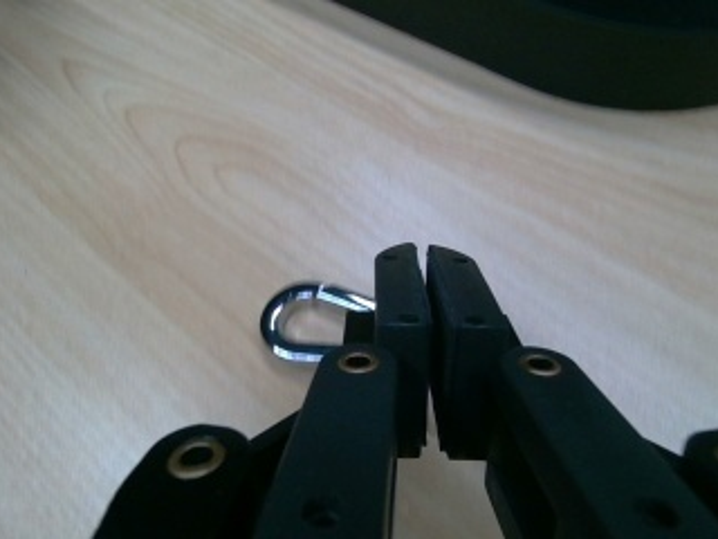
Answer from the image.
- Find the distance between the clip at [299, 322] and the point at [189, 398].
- 34 mm
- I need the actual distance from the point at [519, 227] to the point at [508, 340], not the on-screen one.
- 76 mm
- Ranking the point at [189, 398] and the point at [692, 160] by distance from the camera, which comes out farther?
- The point at [692, 160]
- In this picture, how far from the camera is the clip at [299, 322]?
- 135 mm
